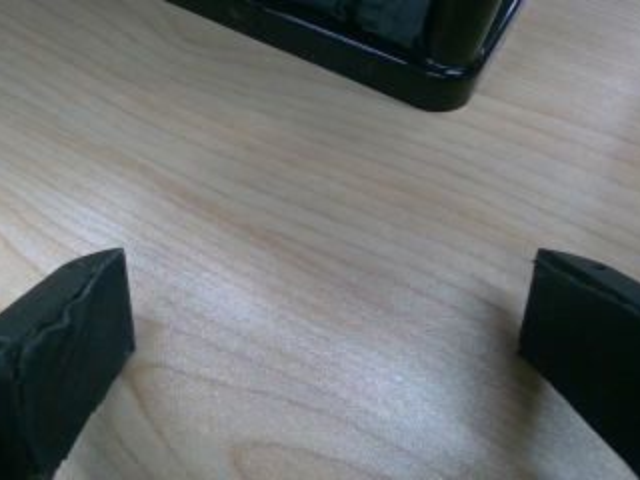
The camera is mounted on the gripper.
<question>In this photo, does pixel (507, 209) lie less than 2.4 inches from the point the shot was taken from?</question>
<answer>Nope.</answer>
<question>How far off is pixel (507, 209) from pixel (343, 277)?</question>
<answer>The distance is about 5 centimetres.</answer>
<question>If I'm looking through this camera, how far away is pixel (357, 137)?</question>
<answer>13 centimetres, roughly.</answer>
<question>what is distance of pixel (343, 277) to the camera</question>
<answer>Somewhere near 10 centimetres.</answer>
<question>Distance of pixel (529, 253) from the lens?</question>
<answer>It's roughly 11 centimetres from the lens.</answer>
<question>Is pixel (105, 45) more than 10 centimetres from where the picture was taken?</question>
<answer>Yep.</answer>
